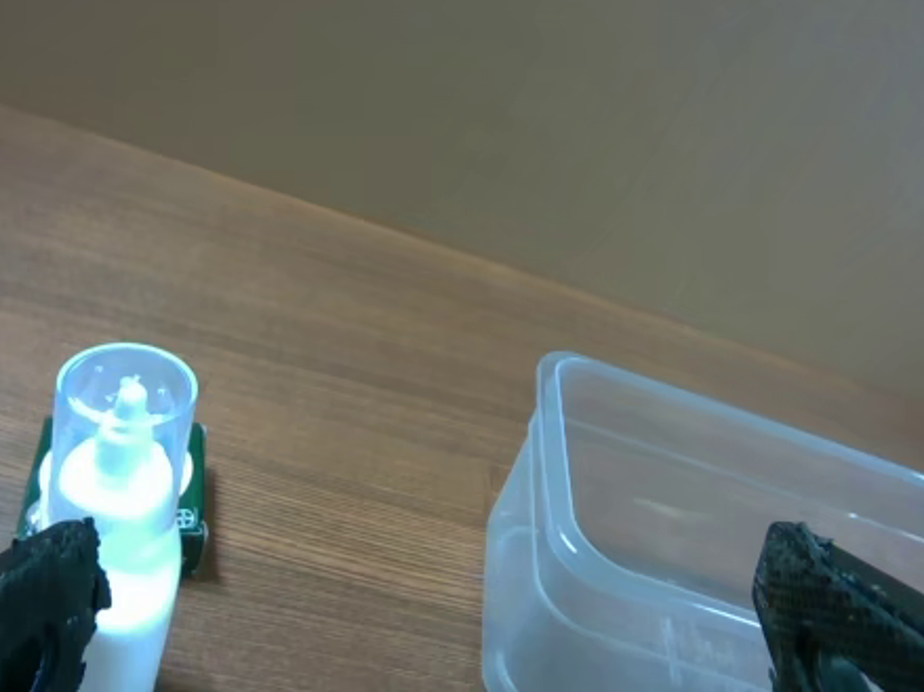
gripper pushed 0.08 m where it points... still short of the green box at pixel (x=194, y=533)? True or false? true
For alignment with the green box, what lateral step should the arm take? (in m) 0.090 to the left
